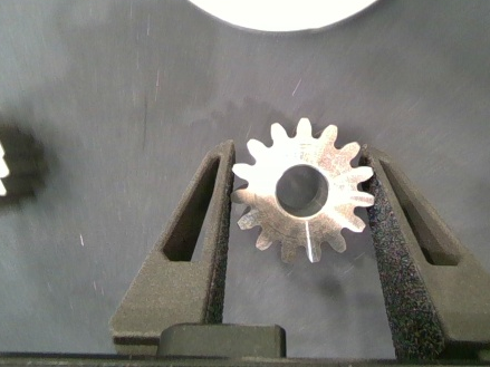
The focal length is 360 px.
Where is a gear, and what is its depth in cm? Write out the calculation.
Pixel: (307, 223)
Edges: (303, 118), (303, 245)
Size in the image = 245 − 118 = 127 px
True size ≈ 3.7 cm
Distance = focal length × true size ÷ size in the image = 360 × 3.7 ÷ 127 = 10.5 cm
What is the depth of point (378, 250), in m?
0.101
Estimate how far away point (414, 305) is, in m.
0.076
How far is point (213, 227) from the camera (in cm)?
8.4
